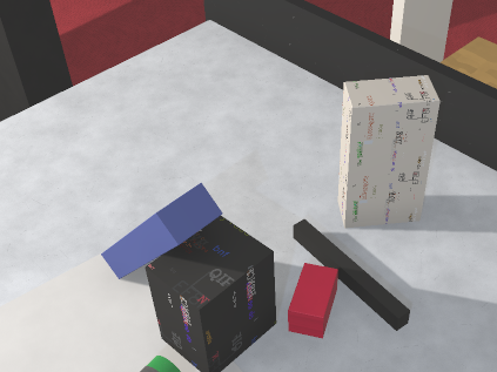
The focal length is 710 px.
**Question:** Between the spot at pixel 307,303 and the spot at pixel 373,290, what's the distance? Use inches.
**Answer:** 3.1

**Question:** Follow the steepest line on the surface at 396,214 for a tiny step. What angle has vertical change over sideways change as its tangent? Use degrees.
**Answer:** 90

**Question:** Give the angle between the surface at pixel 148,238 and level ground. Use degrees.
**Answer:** 90

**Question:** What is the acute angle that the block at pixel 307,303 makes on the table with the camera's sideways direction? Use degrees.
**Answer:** 72

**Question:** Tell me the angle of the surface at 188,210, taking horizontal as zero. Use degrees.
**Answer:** 41

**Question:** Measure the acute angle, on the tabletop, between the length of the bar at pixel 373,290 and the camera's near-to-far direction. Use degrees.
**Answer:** 33

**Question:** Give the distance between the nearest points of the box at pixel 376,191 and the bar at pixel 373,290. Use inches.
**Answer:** 1.6

